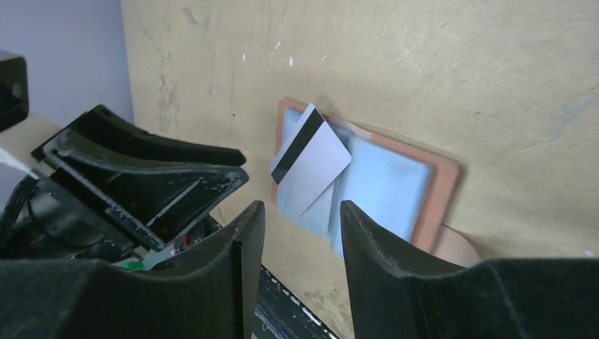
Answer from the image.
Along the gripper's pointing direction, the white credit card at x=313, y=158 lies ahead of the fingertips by 7.7 centimeters.
